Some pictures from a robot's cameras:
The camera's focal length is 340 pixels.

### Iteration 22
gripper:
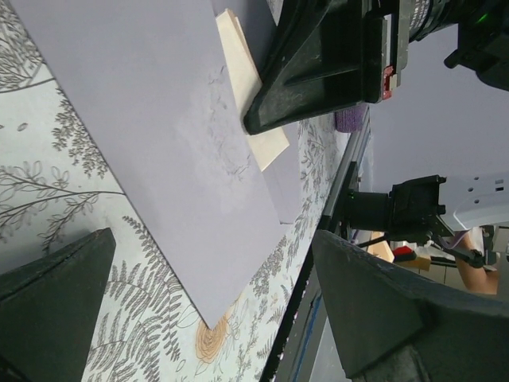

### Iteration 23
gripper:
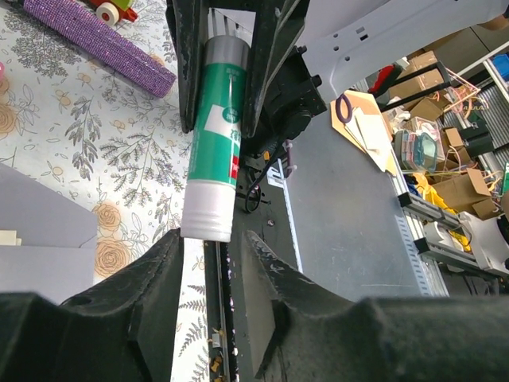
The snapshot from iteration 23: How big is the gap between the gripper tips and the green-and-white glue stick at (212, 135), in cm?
I estimate 4.5 centimeters.

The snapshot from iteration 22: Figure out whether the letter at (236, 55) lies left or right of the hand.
From what I can see, right.

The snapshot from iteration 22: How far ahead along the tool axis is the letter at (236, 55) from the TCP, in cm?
That'd be 10.0 centimeters.

